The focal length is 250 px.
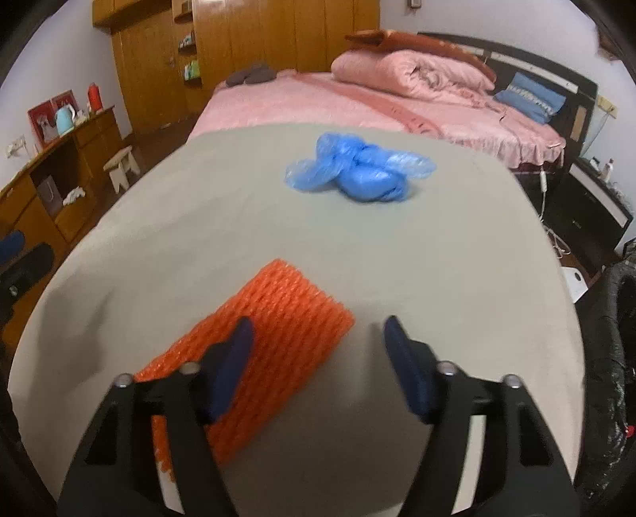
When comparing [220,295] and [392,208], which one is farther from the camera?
[392,208]

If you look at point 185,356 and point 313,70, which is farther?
point 313,70

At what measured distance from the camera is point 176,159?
1.052 feet

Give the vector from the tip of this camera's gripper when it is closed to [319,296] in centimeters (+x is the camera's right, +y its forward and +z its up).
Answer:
(-0.1, 0.8, 1.7)

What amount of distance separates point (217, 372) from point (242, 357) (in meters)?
0.023

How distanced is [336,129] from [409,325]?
32.4 centimetres

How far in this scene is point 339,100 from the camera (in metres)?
0.724

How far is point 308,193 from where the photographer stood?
0.224 m

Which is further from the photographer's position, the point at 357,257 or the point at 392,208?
the point at 392,208

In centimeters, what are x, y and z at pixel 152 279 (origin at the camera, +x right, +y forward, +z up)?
(-13.3, 16.2, -1.5)

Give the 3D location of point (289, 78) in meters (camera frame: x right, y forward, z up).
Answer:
(-0.201, 1.287, 1.218)

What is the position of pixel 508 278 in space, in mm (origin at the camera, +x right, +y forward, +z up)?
(151, 150, -14)

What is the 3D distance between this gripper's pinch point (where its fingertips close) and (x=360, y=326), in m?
0.023

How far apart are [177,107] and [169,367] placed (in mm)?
3729

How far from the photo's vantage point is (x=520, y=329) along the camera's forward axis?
121mm

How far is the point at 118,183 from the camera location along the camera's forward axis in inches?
52.49

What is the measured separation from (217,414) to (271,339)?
0.062 m

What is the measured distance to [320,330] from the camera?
126mm

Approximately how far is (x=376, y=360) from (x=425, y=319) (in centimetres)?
4.1

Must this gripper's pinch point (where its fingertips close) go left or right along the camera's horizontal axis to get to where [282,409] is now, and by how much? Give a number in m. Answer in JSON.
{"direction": "left", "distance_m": 0.020}

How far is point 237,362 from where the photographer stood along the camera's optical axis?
0.292 ft

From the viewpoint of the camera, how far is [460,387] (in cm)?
6.0

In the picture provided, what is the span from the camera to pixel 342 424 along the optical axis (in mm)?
99

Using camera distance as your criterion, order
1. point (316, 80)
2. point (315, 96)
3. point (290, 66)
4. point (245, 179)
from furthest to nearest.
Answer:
point (290, 66), point (316, 80), point (315, 96), point (245, 179)

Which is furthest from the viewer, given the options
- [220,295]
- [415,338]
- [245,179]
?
[245,179]

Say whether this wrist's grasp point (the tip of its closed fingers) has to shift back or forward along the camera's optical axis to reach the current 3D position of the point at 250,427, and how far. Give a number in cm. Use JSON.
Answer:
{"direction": "back", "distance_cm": 3.3}
